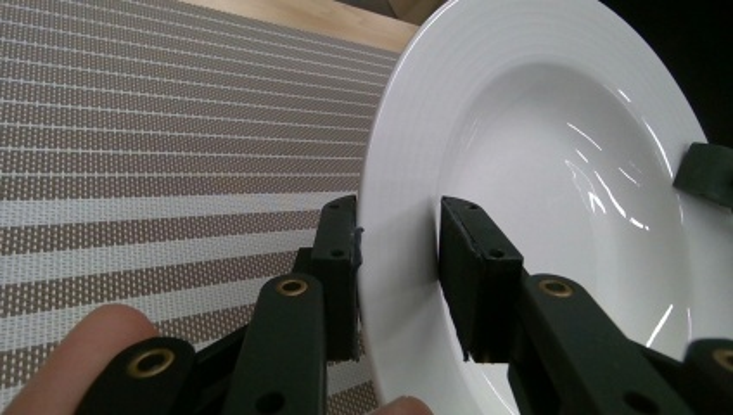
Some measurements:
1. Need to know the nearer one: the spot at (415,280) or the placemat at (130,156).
the spot at (415,280)
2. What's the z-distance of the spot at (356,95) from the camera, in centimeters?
approximately 28.2 centimeters
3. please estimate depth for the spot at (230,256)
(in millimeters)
approximately 170 millimeters
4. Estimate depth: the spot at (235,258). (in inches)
approximately 6.7 inches
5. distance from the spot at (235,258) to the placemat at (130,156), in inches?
approximately 2.7 inches
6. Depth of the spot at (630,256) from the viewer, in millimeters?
approximately 177 millimeters
